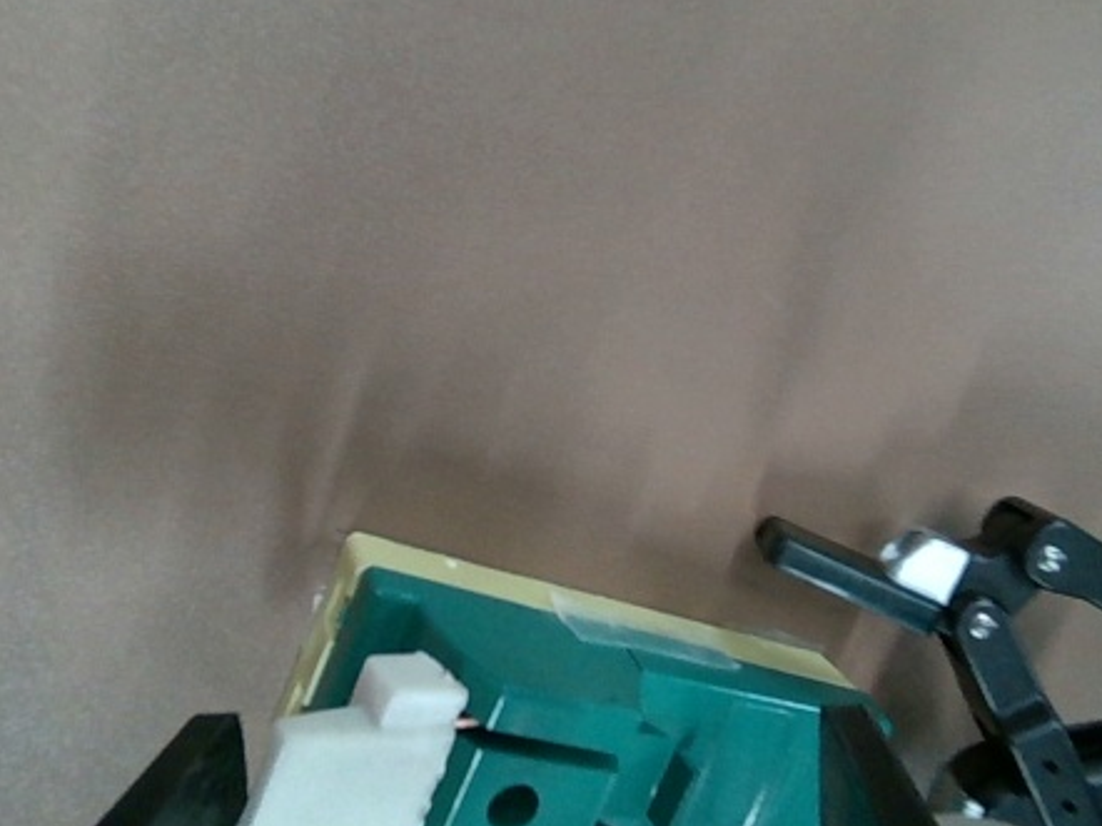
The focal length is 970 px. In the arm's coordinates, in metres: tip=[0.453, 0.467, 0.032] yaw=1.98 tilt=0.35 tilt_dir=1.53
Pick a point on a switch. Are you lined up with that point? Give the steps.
Switch: at (617, 757)
Where the gripper would land: (535, 724)
Error right in the picture ≈ 0.013 m
Error up in the picture ≈ -0.006 m
Picture right, in the arm's axes = (cos(yaw), sin(yaw)) = (cos(1.98), sin(1.98)) = (-0.398, 0.917)
Picture up, in the arm's axes = (-sin(yaw), cos(yaw)) = (-0.917, -0.398)
Move = error right × picture right + error up × picture up = 0.013 × (-0.398, 0.917) + (-0.006) × (-0.917, -0.398) = (0.000, 0.014) m
Target = tip + move = (0.453, 0.467) + (0.000, 0.014) = (0.453, 0.481) m
Length of the move = √(0.000² + 0.014²) = 0.014 m
Lined up (within 0.02 m)? 0.014 < 0.02, so yes
